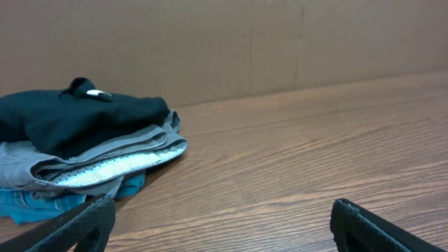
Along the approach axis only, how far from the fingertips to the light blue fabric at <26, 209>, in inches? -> 5.6 inches in the pointing direction.
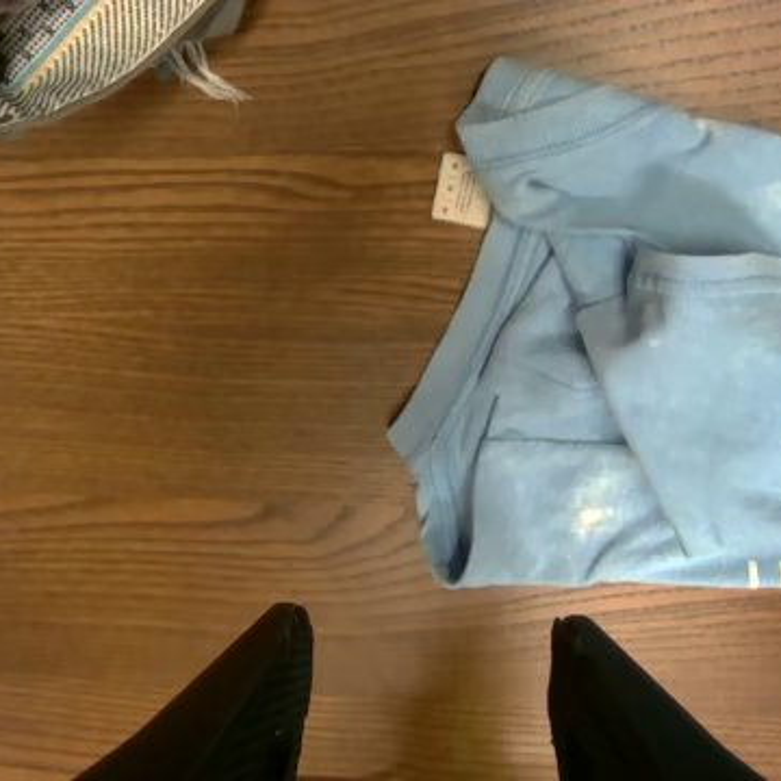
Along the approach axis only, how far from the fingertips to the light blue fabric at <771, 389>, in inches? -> 7.9 inches in the pointing direction.
